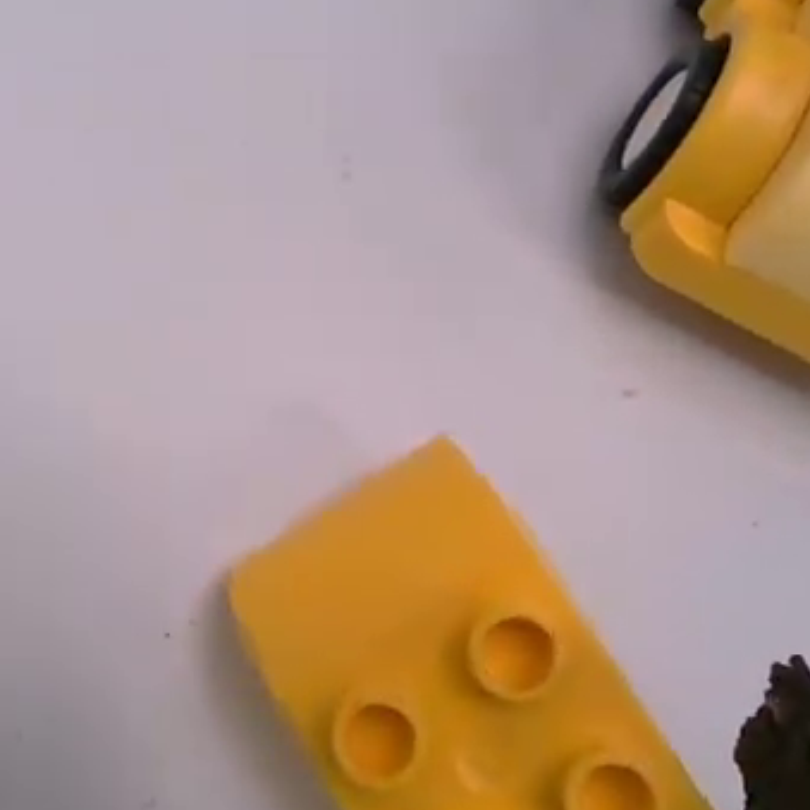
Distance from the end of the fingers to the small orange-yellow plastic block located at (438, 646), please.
2.0 centimetres
